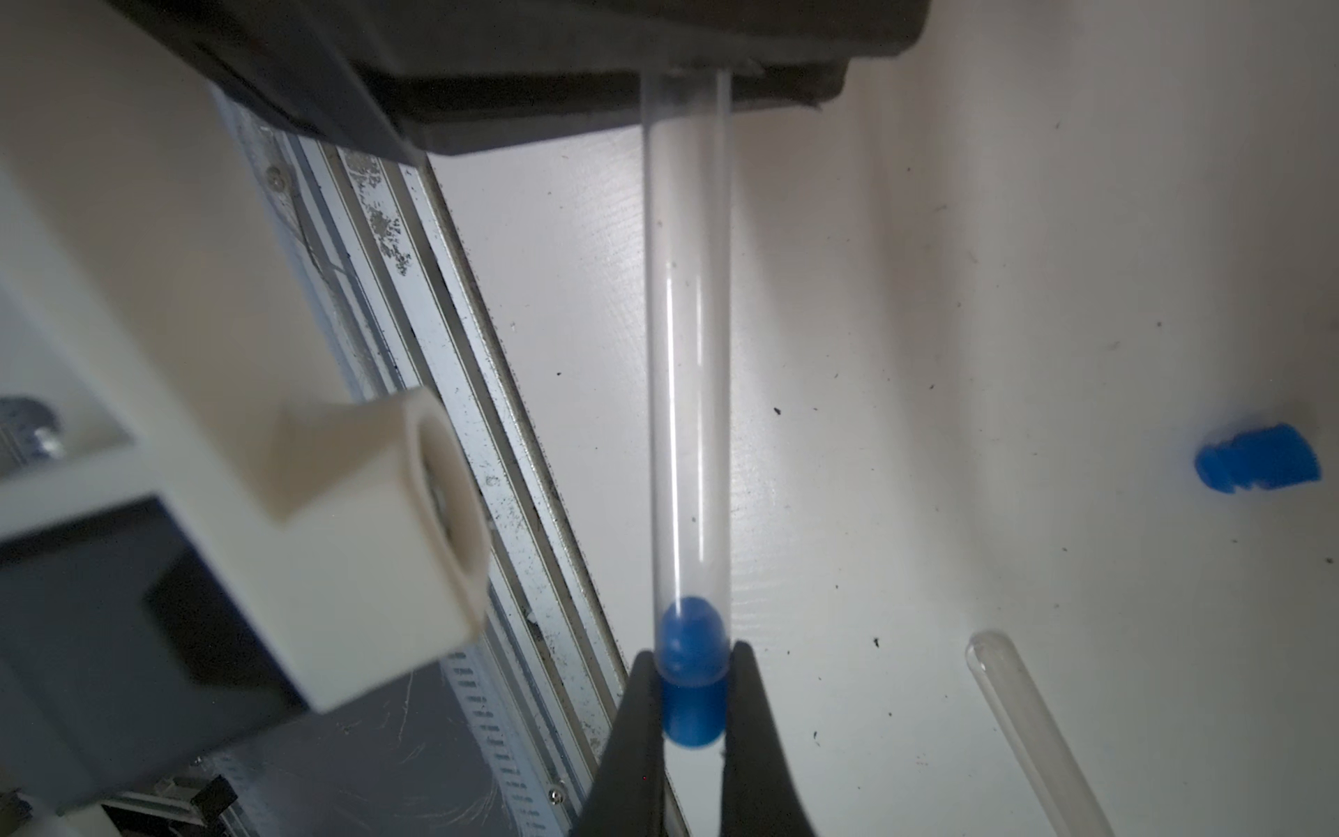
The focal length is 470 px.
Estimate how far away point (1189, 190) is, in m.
0.131
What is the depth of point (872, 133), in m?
0.148
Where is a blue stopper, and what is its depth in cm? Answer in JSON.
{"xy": [690, 669], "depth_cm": 8.4}
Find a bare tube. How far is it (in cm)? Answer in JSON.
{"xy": [1006, 684], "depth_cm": 18.8}
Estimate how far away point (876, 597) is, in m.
0.194
